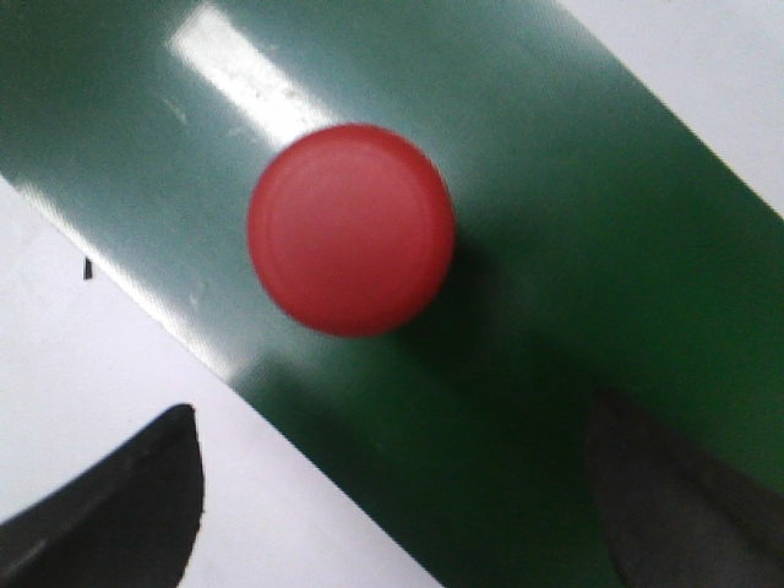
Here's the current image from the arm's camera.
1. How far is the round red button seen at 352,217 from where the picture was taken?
About 95 mm.
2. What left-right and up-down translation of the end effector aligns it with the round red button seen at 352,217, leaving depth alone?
Left by 9 mm, up by 47 mm.
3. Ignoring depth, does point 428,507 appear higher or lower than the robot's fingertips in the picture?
Lower.
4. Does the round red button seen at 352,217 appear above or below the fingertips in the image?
Above.
